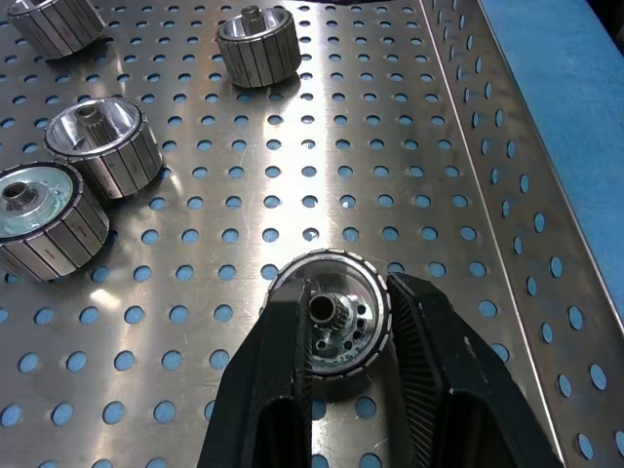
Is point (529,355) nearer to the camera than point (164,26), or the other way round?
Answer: Point (529,355).
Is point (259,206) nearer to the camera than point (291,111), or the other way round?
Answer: Point (259,206).
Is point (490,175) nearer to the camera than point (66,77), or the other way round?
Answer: Point (490,175).
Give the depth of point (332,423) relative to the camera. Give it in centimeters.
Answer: Approximately 10.4 centimetres.
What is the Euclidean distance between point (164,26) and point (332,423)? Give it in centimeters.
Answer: Approximately 21.2 centimetres.
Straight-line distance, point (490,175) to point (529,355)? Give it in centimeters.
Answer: Approximately 6.4 centimetres.
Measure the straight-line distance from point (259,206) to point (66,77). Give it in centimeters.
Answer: Approximately 13.2 centimetres.
